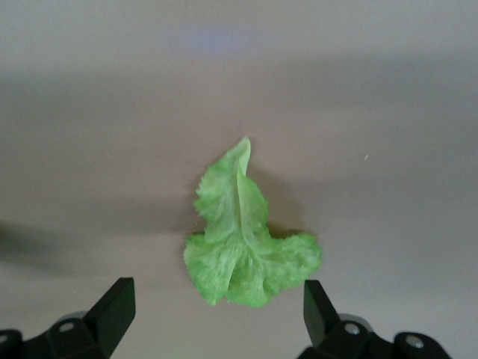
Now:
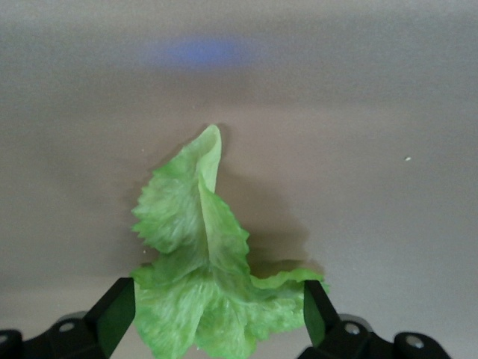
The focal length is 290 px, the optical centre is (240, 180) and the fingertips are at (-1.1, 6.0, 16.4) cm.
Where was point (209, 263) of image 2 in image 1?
[241, 228]
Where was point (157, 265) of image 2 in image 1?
[207, 230]
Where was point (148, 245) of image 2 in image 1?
[201, 215]
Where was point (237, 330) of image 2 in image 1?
[258, 280]
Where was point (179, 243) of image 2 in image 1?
[222, 214]
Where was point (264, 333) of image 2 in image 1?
[276, 289]
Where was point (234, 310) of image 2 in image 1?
[256, 266]
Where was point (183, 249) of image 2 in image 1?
[224, 218]
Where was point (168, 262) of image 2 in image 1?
[214, 227]
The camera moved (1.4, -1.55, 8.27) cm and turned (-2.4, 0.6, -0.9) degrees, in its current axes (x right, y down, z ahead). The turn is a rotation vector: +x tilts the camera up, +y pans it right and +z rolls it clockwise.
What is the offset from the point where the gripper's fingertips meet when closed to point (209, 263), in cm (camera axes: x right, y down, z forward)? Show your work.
Match in image 1: (241, 228)
Lens distortion: small
Without the rotation = (241, 228) rotated by (2.4, -0.6, 0.9) degrees = (237, 216)
Parallax in y = 216 - 263 = -47 px
Pixels from centre = 216 - 180 = 36 px
Depth = (focal length × move down - pixels from centre × move ahead) / parallax = (290 × (-1.55) - 36 × 8.27) / (-47) = (-449.5 - 297.72) / (-47) = -747.22 / (-47) = 15.9 cm
Right of the camera = (x - centre x) × depth / focal length = (209 - 240) × 15.9 / 290 = -1.7 cm
Down from the camera = (y - centre y) × depth / focal length = (263 - 180) × 15.9 / 290 = 4.6 cm
Offset = (right, down, depth) - fingertips = (-1.7, 4.6, 15.9) - (-1.1, 6.0, 16.4) = (-0.6, -1.4, -0.5) cm
If I closed now, would that point be between the fingertips? maybe
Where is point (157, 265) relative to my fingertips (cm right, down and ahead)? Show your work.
Match in image 1: (207, 230)
Lens distortion: small
Without the rotation = (207, 230) rotated by (2.4, -0.6, 0.9) degrees = (203, 217)
Parallax in y = 217 - 265 = -48 px
Pixels from centre = 217 - 180 = 37 px
Depth = (focal length × move down - pixels from centre × move ahead) / parallax = (290 × (-1.55) - 37 × 8.27) / (-48) = (-449.5 - 305.99) / (-48) = -755.49 / (-48) = 15.7 cm
Right of the camera = (x - centre x) × depth / focal length = (157 - 240) × 15.7 / 290 = -4.5 cm
Down from the camera = (y - centre y) × depth / focal length = (265 - 180) × 15.7 / 290 = 4.6 cm
Offset = (right, down, depth) - fingertips = (-4.5, 4.6, 15.7) - (-1.1, 6.0, 16.4) = (-3.4, -1.4, -0.7) cm
If I closed now, would that point be between the fingertips? maybe
